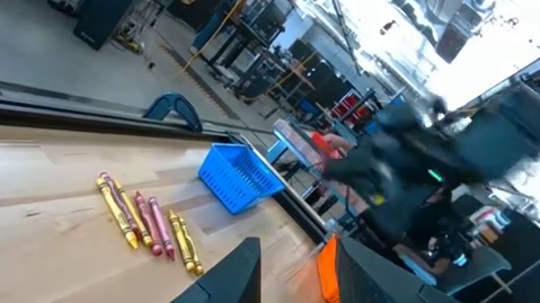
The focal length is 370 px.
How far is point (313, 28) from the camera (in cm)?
430.1
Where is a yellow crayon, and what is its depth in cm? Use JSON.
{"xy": [103, 185], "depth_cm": 37.8}
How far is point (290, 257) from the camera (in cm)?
61.2
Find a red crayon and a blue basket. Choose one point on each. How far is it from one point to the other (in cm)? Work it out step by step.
Red crayon: pixel (145, 214), depth: about 39.5 cm
Blue basket: pixel (236, 175), depth: about 54.7 cm
Difference across the image: about 9.8 cm
Depth difference = 54.7 - 39.5 = 15.2 cm
Total distance = sqrt(difference across the image^2 + depth difference^2) = sqrt(9.8^2 + 15.2^2) = 18.1 cm
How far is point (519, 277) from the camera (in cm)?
353.9
